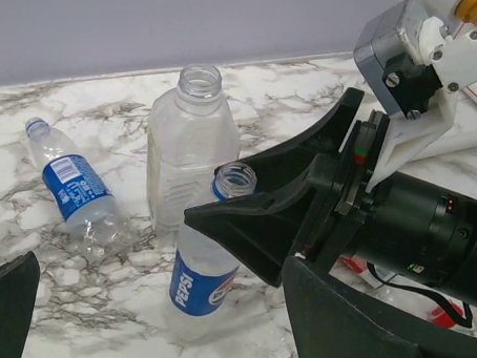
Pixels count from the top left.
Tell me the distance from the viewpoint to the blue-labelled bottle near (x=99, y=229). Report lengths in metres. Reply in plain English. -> It's 0.523 m away.
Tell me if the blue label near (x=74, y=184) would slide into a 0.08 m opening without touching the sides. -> yes
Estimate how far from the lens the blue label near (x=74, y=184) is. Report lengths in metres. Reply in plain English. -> Estimated at 0.494 m.
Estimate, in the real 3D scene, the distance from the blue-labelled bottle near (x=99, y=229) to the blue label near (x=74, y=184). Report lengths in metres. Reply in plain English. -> About 0.067 m.
